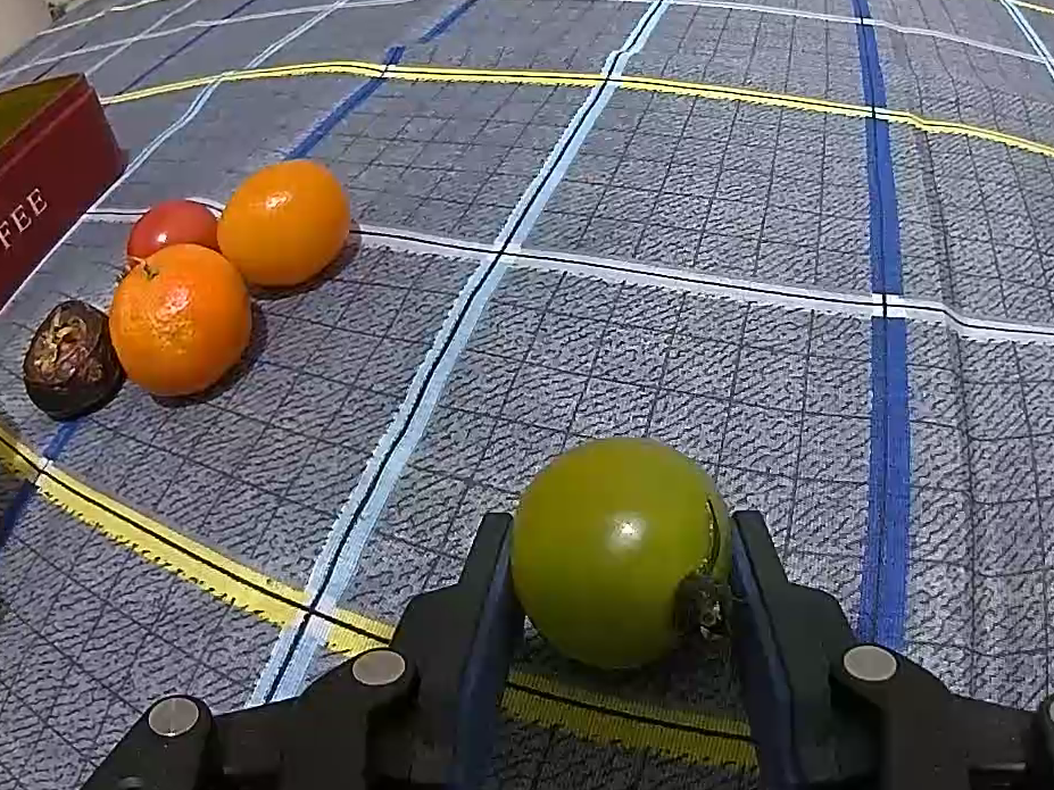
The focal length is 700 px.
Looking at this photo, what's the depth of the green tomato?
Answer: 92 millimeters
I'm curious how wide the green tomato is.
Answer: 32 millimeters
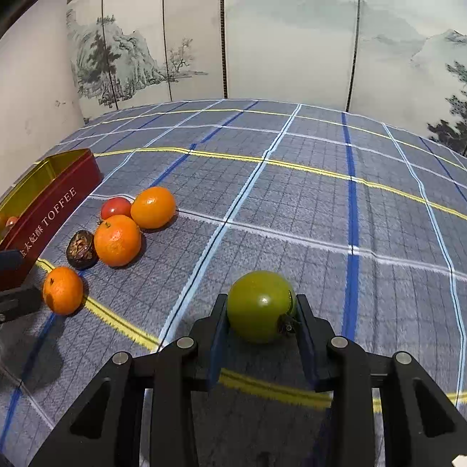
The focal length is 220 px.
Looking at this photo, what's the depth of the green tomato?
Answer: 92 millimeters
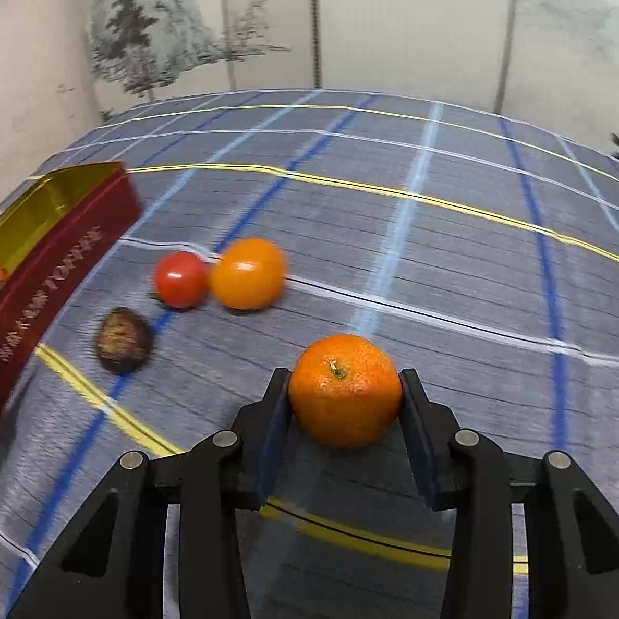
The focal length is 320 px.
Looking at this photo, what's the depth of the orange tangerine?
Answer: 94 millimeters
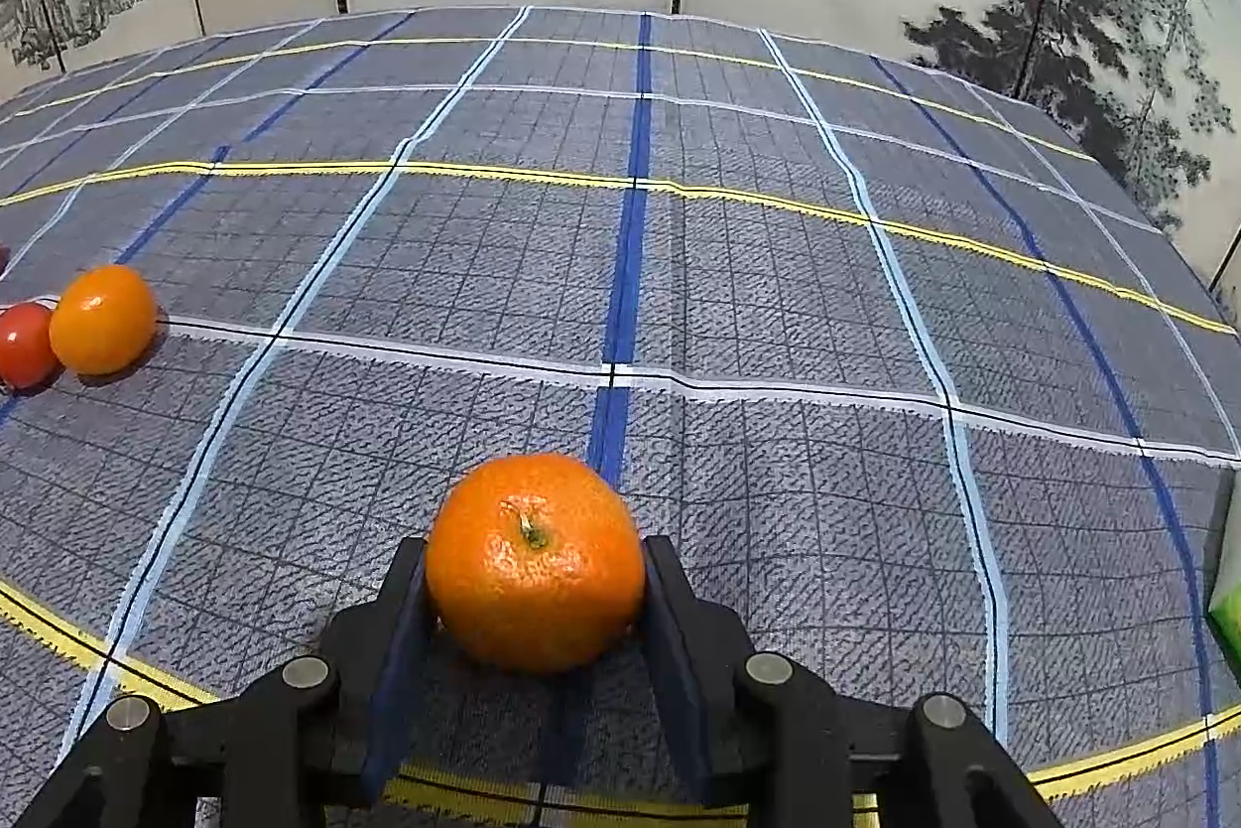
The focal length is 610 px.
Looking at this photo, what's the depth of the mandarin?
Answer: 95 millimeters
